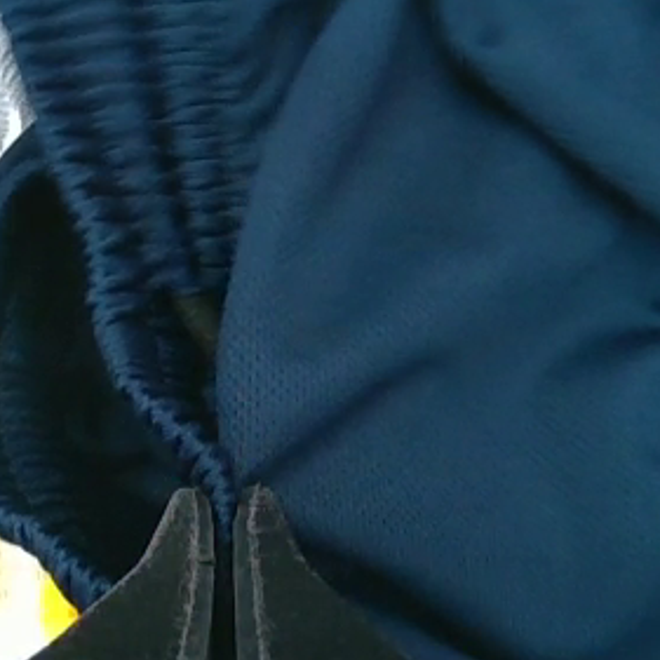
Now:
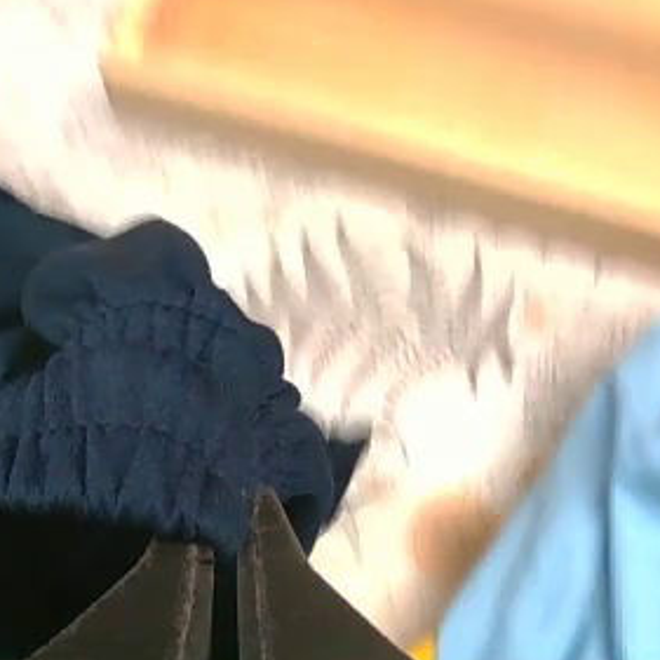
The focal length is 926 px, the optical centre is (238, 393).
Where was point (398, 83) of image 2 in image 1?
out of view
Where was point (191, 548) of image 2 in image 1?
on the gripper
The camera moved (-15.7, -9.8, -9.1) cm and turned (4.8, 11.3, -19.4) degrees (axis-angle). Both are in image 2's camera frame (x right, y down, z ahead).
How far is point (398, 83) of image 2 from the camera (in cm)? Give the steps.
Same point in image 1: out of view, so can't triangulate
Depth ≈ 49.8 cm
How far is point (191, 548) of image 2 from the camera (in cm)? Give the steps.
Same point in image 1: it moves with the camera, so can't triangulate
Depth ≈ 11.6 cm
